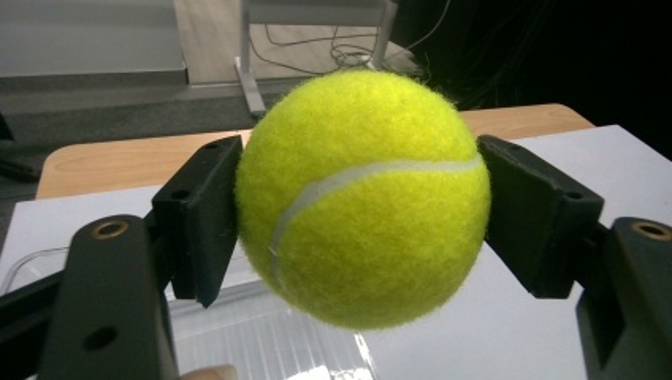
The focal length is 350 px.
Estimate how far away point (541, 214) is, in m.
0.081
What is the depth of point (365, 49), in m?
2.320
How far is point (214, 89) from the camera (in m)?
1.699
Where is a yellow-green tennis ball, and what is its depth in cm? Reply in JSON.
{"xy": [362, 182], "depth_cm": 7.6}
